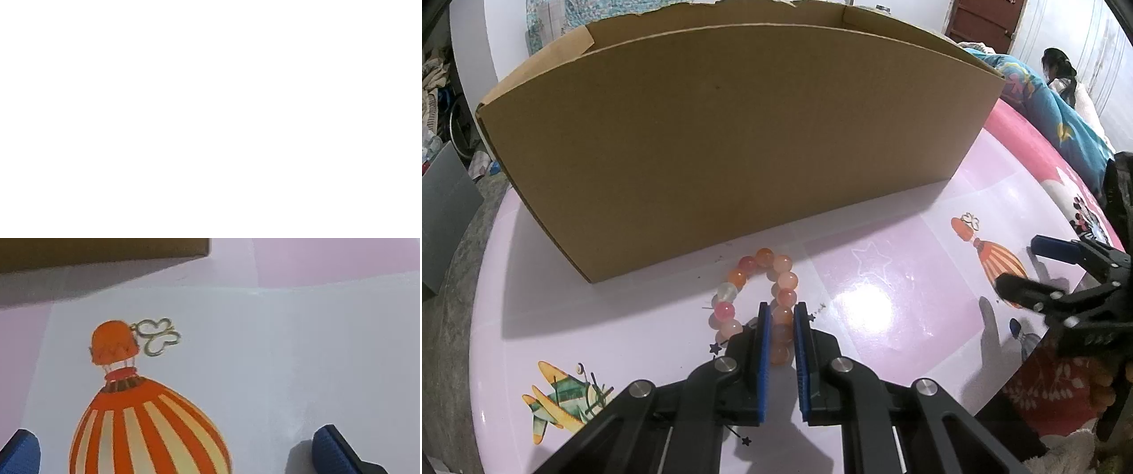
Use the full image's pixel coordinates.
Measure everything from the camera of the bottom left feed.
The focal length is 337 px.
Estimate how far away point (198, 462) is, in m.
0.115
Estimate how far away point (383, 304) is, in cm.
14.0
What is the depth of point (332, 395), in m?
0.123
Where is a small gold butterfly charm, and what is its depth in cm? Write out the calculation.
Pixel: (161, 336)
Endpoints: (138, 342), (175, 326)
Apparent size = √((175 - 138)² + (342 - 326)²) = 40 px
Physical size ≈ 1.7 cm
Depth = focal length · physical size / apparent size = 337 · 1.7 / 40 = 14.3 cm
